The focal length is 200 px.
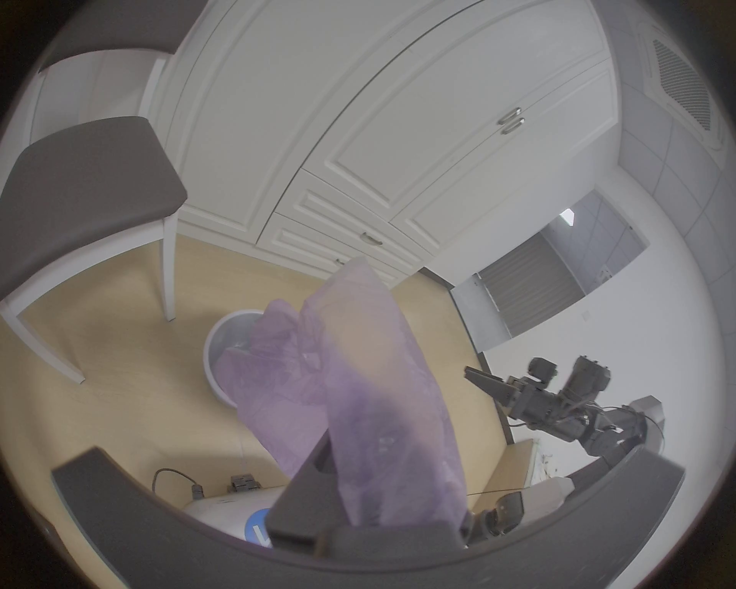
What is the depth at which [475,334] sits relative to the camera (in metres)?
2.543

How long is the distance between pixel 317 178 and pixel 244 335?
509 mm

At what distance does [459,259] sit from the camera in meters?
2.106

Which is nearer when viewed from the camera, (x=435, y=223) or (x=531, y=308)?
(x=435, y=223)

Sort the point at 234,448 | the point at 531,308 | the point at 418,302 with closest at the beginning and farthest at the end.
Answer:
the point at 234,448 < the point at 418,302 < the point at 531,308

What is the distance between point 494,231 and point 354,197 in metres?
1.840

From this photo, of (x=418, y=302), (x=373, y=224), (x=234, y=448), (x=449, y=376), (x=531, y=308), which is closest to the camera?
(x=234, y=448)

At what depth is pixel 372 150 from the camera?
1.686 feet

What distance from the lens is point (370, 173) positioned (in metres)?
0.579

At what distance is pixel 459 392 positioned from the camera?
142.2 centimetres

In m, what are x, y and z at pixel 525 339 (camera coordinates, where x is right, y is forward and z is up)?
(1.705, 1.775, -0.473)

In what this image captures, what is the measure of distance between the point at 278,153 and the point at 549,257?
7224mm

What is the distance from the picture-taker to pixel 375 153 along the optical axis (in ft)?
1.716

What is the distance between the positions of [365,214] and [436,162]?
31.1cm

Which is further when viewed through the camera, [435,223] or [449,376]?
[449,376]

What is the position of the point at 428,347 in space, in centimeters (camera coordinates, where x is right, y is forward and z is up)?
(45.6, 142.6, -39.3)

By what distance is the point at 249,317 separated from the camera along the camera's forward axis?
42.7 cm

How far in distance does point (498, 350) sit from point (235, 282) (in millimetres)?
2453

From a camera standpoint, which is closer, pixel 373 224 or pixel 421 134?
pixel 421 134

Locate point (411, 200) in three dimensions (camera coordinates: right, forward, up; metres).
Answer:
(0.164, 0.703, 0.360)

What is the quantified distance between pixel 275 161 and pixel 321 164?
0.135 m

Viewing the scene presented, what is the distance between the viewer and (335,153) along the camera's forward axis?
0.500m

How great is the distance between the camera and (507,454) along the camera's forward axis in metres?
1.365
